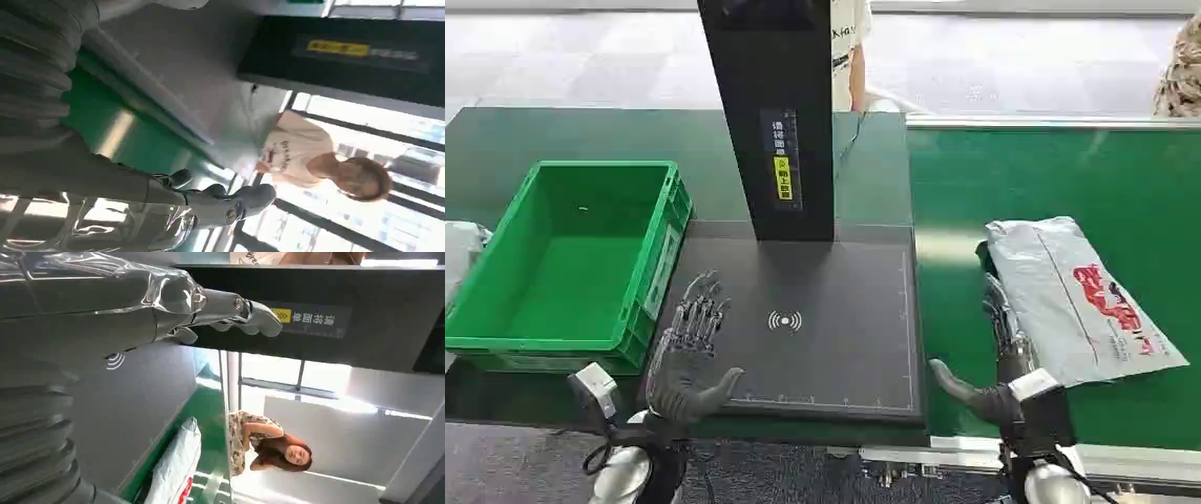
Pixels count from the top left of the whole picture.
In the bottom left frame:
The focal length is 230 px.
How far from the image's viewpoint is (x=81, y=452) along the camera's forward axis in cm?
27.3

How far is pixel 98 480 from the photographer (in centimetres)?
30.7

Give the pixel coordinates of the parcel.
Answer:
[176, 464]

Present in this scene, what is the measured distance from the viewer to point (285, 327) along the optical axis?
0.36 meters
